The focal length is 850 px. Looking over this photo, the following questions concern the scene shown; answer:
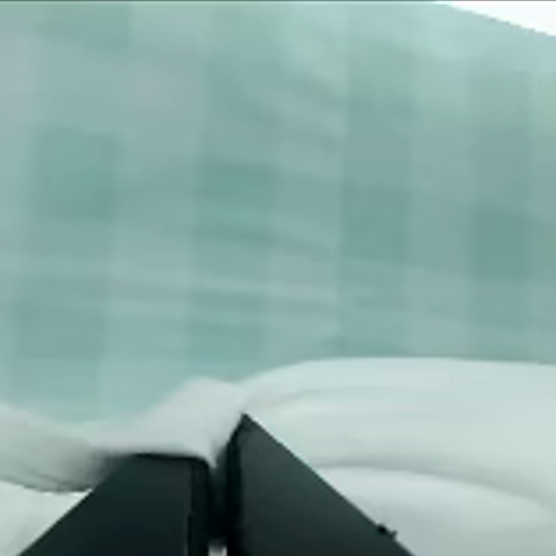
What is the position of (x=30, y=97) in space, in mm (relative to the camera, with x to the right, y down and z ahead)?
(-107, -78, 365)

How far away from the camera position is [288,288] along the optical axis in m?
0.41

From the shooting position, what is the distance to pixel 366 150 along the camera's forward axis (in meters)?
0.43

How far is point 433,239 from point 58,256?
0.19m

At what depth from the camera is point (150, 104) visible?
15.27 inches

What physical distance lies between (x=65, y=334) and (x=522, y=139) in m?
0.27

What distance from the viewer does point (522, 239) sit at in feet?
1.54

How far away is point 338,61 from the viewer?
1.416 ft

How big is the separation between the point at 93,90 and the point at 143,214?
0.06 metres

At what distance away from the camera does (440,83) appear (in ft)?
1.50

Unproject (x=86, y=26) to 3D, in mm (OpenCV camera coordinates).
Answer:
(-85, -112, 379)

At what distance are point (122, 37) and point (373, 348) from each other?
0.623 feet

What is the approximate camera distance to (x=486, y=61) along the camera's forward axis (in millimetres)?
470

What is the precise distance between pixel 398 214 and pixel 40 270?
183 mm

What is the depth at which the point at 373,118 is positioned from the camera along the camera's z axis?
17.21 inches

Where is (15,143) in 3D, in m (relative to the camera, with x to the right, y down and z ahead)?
(-0.112, -0.058, 0.360)

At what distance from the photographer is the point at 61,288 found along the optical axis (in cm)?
36.1

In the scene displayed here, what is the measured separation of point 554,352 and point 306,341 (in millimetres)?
151
